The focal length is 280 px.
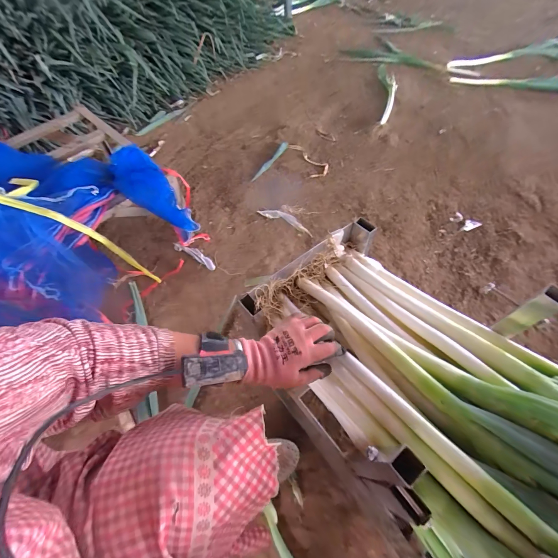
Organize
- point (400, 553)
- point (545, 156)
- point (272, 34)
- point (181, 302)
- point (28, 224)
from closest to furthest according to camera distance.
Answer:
1. point (400, 553)
2. point (28, 224)
3. point (181, 302)
4. point (545, 156)
5. point (272, 34)

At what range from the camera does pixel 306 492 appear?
592mm

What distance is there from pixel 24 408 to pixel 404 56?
1934 mm

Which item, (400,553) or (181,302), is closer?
(400,553)

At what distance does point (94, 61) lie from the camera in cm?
116.5

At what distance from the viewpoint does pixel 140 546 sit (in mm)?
219

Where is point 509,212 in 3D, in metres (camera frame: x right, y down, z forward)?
(0.809, -0.232, 0.978)

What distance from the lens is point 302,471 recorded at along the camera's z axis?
613mm

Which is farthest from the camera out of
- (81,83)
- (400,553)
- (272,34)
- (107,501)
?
(272,34)

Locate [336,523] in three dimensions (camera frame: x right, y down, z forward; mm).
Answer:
(114, 486, 554)

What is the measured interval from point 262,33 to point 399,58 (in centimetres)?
77.0

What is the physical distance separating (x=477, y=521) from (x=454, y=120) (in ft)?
4.851

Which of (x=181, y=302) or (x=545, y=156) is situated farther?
(x=545, y=156)

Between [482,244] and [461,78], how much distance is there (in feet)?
3.300

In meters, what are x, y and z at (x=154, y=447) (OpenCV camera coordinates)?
(-0.114, 0.153, 0.254)

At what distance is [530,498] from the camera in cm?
27.0

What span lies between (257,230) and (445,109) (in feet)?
3.531

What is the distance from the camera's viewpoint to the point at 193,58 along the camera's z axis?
51.55 inches

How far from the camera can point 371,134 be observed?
120.8 cm

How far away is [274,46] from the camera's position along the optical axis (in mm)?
1669

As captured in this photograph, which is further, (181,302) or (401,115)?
(401,115)

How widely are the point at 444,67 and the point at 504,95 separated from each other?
34.0 cm

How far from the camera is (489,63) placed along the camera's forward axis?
4.739ft
